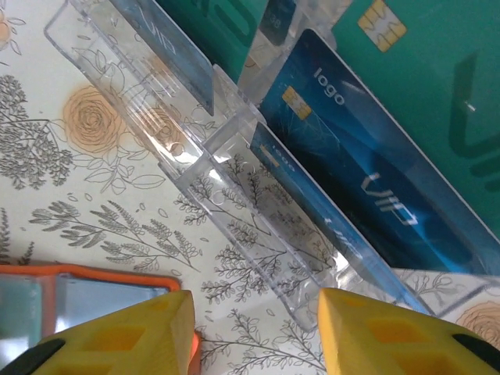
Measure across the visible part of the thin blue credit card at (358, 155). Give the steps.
Actual size ~ 8.5 cm
Edges: (283, 67), (459, 271)
Size in pixels = sqrt((459 - 283)**2 + (271 - 67)**2) = 269 px
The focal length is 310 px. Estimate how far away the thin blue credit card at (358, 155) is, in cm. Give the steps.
Depth = focal length * actual size / size in pixels = 310 * 8.5 / 269 = 9.8 cm
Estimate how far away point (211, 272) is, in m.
0.18
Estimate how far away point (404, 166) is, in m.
0.09
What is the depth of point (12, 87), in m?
0.18
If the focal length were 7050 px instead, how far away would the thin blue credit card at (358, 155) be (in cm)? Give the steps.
Depth = focal length * actual size / size in pixels = 7050 * 8.5 / 269 = 222.8 cm
